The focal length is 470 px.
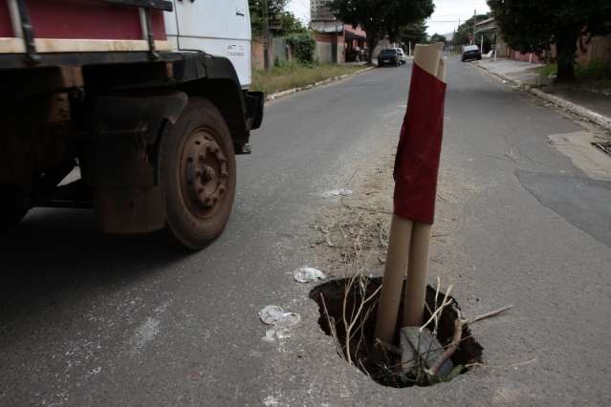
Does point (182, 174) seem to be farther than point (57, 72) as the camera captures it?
Yes

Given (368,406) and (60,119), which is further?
(60,119)

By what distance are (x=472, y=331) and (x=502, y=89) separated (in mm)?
16313

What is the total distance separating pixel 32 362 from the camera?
2297 millimetres

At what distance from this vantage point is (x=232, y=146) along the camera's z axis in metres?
3.79

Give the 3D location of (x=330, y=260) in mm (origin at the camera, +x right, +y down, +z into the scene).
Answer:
(176, 404, 3320)

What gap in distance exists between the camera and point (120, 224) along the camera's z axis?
111 inches

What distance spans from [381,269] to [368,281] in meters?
0.18

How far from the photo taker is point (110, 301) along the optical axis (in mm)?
2830

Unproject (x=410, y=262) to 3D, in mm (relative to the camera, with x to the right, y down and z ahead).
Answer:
(535, 299, 2379)

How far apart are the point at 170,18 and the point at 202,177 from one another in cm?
106

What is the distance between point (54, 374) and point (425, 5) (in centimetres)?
4774

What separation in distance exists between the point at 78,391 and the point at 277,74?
66.4ft

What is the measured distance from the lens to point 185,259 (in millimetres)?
3348

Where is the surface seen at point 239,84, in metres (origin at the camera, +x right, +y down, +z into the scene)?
(-0.51, -0.92, 3.63)

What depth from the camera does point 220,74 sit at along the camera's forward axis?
10.9 ft

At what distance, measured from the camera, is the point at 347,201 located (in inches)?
182

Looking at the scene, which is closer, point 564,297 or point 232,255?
point 564,297

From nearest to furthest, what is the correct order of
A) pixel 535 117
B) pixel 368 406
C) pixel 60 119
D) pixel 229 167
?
pixel 368 406
pixel 60 119
pixel 229 167
pixel 535 117

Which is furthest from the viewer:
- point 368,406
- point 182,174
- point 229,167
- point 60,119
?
point 229,167

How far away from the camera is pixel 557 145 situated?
718cm

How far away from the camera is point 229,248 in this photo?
140 inches

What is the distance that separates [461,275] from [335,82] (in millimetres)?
20397
